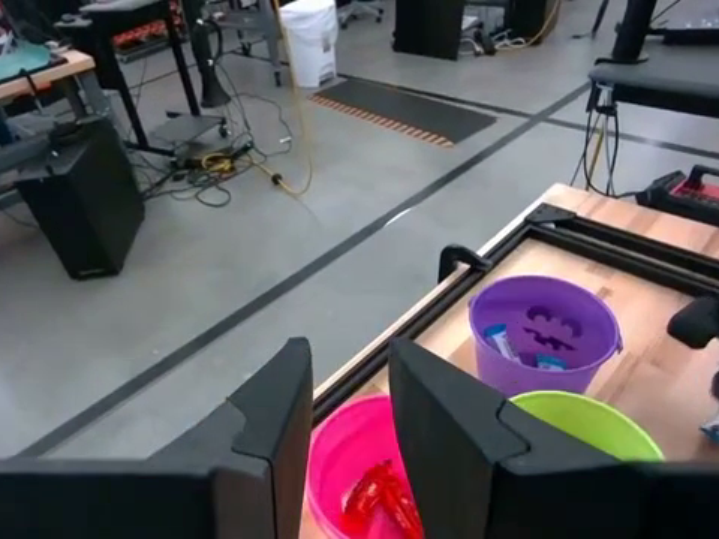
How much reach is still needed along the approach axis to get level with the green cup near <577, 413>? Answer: 282 millimetres
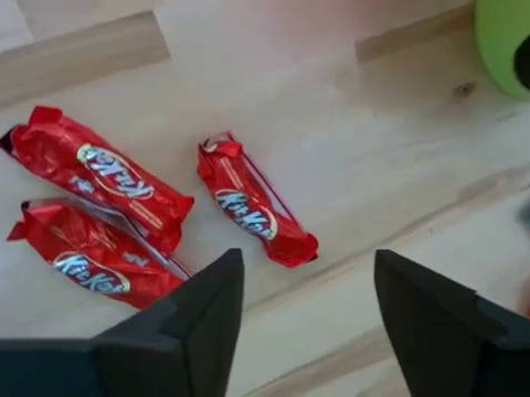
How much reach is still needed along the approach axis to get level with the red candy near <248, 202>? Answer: 68 millimetres
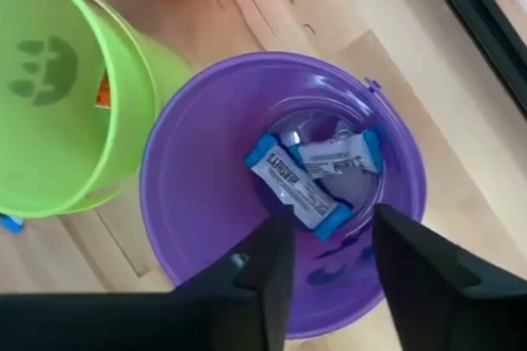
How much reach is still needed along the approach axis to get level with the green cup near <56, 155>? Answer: 163 millimetres
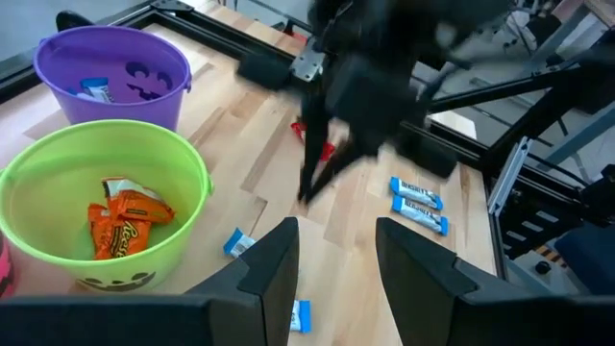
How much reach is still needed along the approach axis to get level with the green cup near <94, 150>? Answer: 190 millimetres
